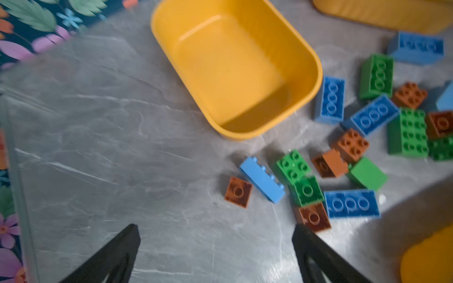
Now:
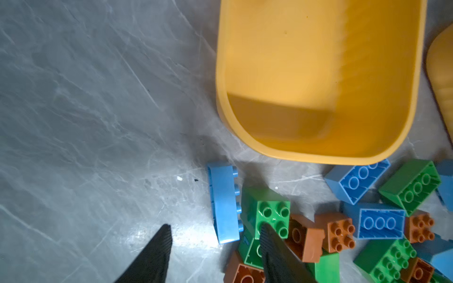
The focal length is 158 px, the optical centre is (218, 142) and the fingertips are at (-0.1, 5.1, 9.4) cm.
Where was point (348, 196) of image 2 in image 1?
[336, 118]
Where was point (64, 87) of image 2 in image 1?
[148, 186]
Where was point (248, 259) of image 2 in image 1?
[302, 202]
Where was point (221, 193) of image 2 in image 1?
[254, 175]
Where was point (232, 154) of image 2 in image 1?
[249, 152]
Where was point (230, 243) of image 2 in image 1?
[285, 201]
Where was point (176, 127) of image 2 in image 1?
[209, 163]
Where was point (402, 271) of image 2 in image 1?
[427, 131]
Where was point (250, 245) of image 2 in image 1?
[297, 193]
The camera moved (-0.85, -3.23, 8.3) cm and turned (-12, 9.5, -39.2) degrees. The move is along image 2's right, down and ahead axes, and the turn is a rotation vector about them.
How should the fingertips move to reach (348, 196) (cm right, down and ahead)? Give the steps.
Same point in image 1: (336, 118)
Lens distortion: small
With the camera's turn undone = (336, 118) rotated by (12, -9.5, 39.2) degrees = (301, 155)
Parallax in x = 301 − 348 = -47 px
Pixels from centre = 301 − 218 = 83 px
Depth = (focal length × move right − pixels from centre × move ahead) ÷ parallax = (158 × (-0.85) − 83 × 8.3) ÷ (-47) = (-134.3 − 688.9) ÷ (-47) = -823.2 ÷ (-47) = 17.5 cm
Right of the camera ≈ 14.5 cm
Down from the camera ≈ 5.6 cm
From the fingertips = (right, down, depth) − fingertips = (14.5, 5.6, 17.5) − (-0.1, 5.1, 9.4) = (14.6, 0.5, 8.1) cm
Between the fingers? no
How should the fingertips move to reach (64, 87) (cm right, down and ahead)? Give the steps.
Same point in image 1: (148, 186)
Lens distortion: small
With the camera's turn undone = (148, 186) rotated by (12, -9.5, 39.2) degrees = (114, 89)
Parallax in x = 114 − 64 = 50 px
Pixels from centre = 114 − 218 = -104 px
Depth = (focal length × move right − pixels from centre × move ahead) ÷ parallax = (158 × (-0.85) − (-104) × 8.3) ÷ 50 = (-134.3 − (-863.2)) ÷ 50 = 728.9 ÷ 50 = 14.6 cm
Right of the camera ≈ -14.2 cm
Down from the camera ≈ -4.8 cm
From the fingertips = (right, down, depth) − fingertips = (-14.2, -4.8, 14.6) − (-0.1, 5.1, 9.4) = (-14.1, -9.9, 5.2) cm
Between the fingers? no
